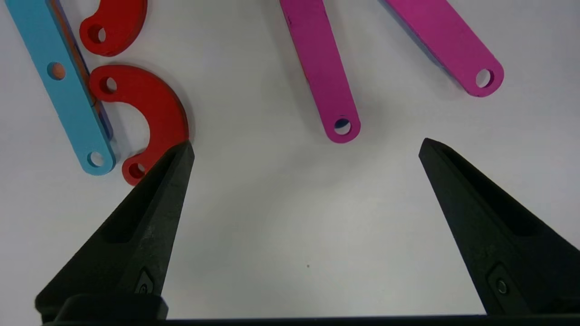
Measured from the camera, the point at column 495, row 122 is 16.9 centimeters away.
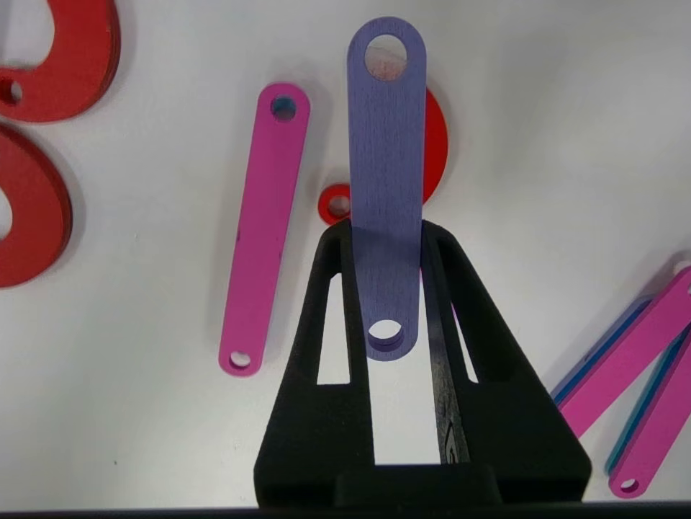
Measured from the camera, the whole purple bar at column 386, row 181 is 12.0 centimeters away.
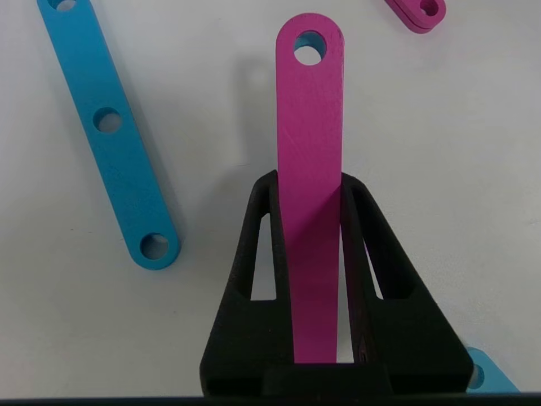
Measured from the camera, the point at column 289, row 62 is 10.3 centimeters away.
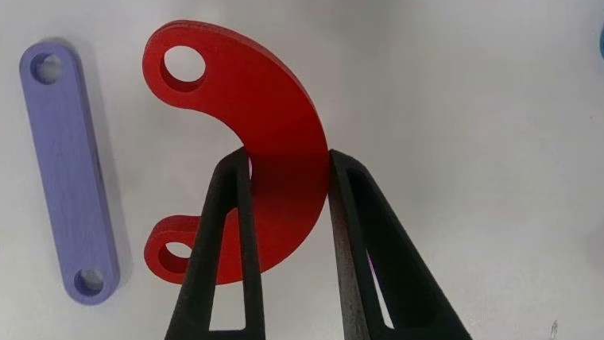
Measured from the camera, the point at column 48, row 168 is 16.1 centimeters away.
